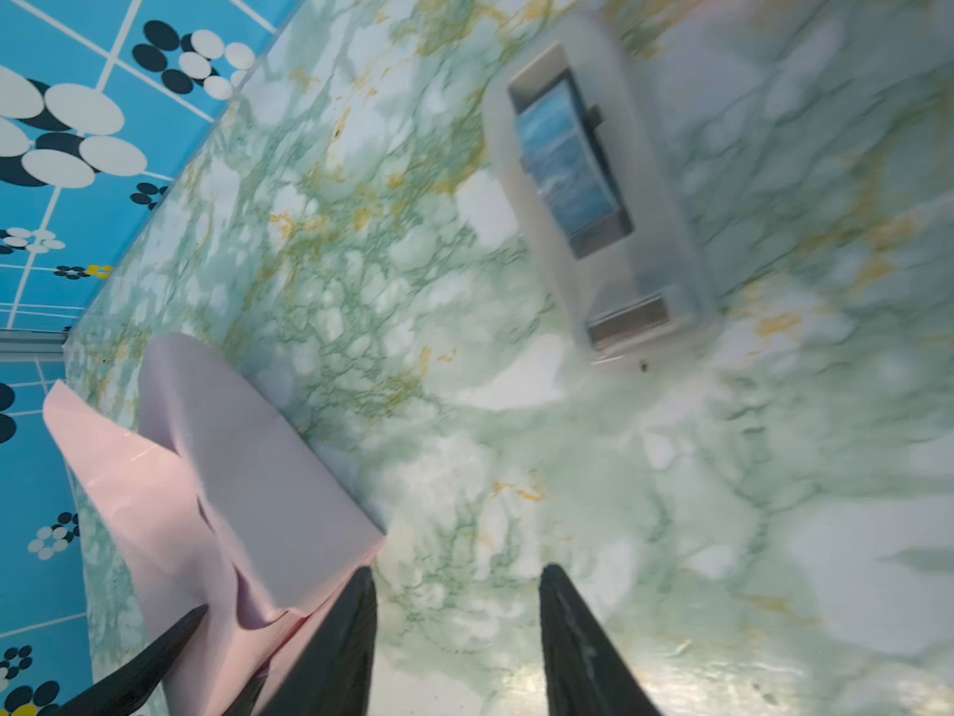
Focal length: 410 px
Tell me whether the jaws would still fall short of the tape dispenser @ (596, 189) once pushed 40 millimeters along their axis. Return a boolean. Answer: true
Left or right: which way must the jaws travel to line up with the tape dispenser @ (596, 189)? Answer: right
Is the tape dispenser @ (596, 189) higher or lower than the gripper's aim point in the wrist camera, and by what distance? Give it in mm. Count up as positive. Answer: +73
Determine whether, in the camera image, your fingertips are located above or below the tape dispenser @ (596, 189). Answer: below
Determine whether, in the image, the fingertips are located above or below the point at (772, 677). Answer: above
